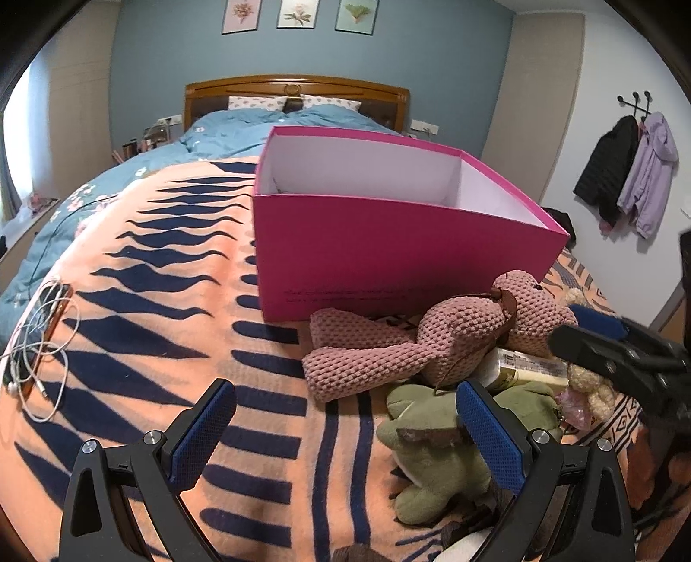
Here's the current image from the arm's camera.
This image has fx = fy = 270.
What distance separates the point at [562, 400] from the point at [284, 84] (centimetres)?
~222.9 cm
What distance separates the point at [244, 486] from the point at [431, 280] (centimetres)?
~19.5 cm
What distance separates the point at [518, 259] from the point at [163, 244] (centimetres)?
~37.1 cm
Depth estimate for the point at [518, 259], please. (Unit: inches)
~8.0 in
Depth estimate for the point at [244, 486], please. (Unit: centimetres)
~11.8 cm
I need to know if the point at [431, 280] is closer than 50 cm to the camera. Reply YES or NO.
YES
